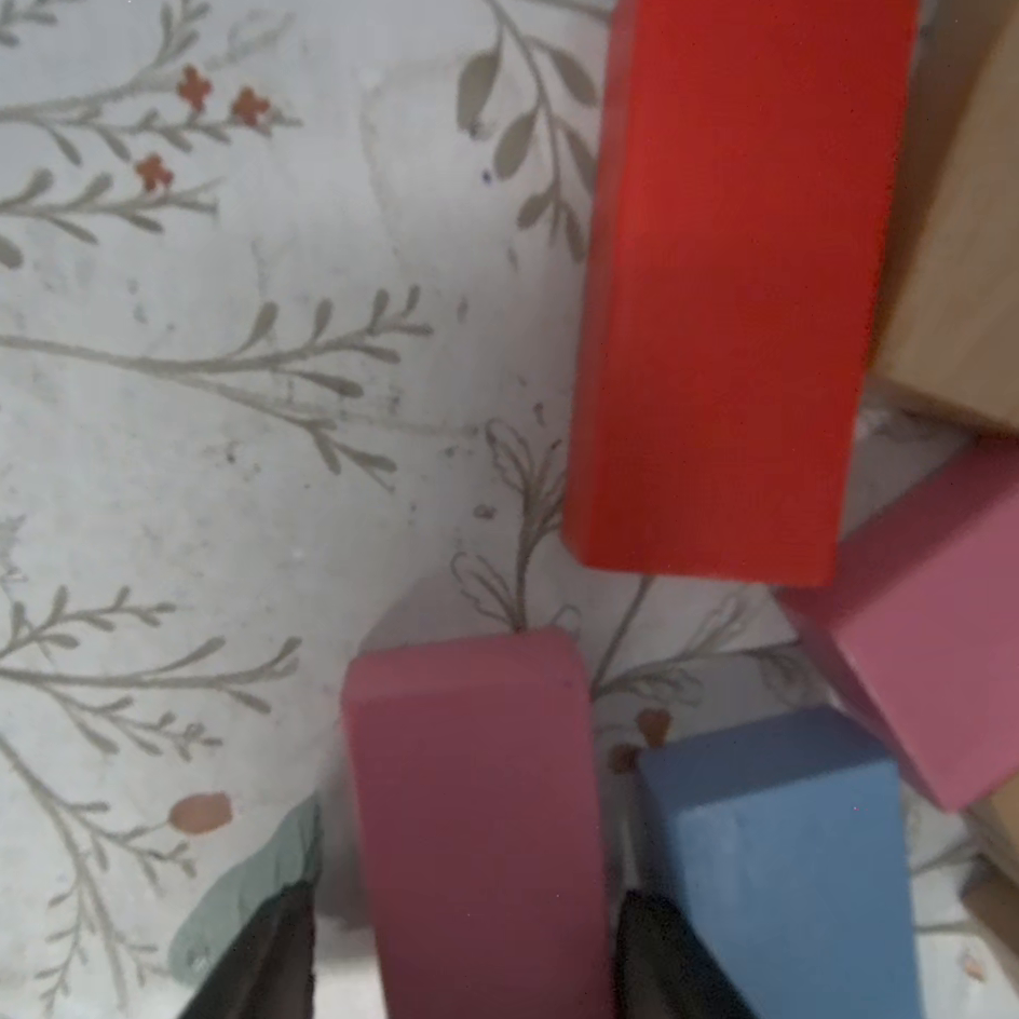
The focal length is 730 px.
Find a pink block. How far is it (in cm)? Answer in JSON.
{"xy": [465, 716], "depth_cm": 8.3}
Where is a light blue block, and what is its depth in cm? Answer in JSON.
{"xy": [775, 846], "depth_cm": 8.9}
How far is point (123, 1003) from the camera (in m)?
0.103
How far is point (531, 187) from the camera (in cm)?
8.9
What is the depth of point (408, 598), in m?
0.096
